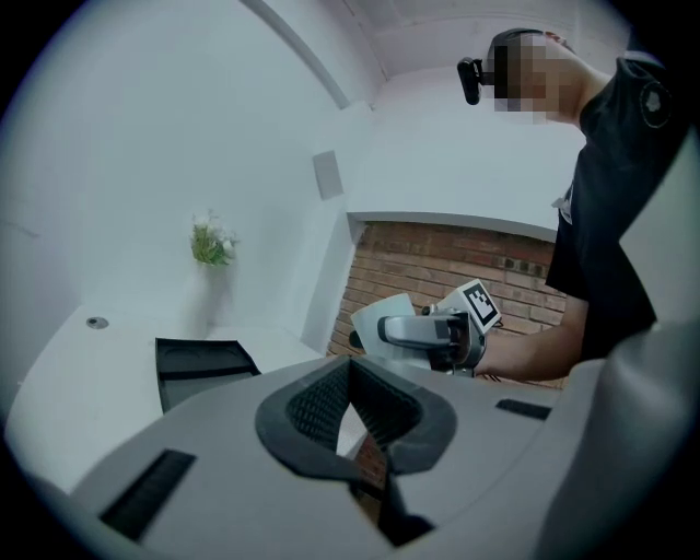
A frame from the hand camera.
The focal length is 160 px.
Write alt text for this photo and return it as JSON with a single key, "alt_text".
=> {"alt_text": "Fisheye view from a gripper of a person holding a device with a square marker, near a white table with flowers and a brick-patterned surface behind."}
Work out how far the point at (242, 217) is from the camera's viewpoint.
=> 529 mm
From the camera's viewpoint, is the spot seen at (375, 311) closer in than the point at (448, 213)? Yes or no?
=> yes
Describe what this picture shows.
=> A wide-angle view past dark gripper fingers shows a person in dark clothes with a device strapped to their head and a hand-held device with a black-and-white marker, beside a white table with a black tray and a vase of flowers.
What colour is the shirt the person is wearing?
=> The person's shirt is black.
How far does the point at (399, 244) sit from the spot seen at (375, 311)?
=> 659 mm
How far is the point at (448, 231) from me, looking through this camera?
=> 662 mm
